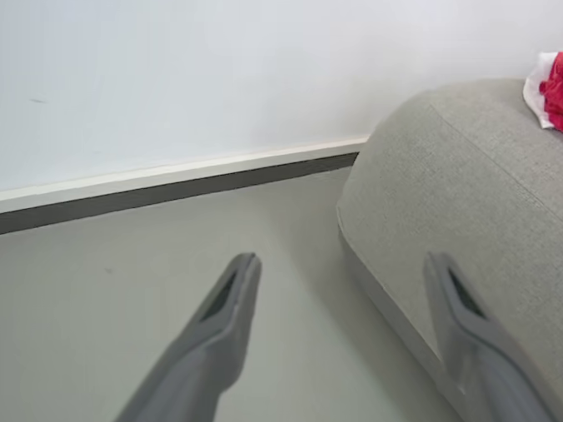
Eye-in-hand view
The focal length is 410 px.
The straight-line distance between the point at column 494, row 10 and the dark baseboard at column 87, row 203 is 82 centimeters.
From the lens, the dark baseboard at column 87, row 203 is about 64 centimeters away.
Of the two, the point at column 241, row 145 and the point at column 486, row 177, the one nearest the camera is the point at column 486, row 177.
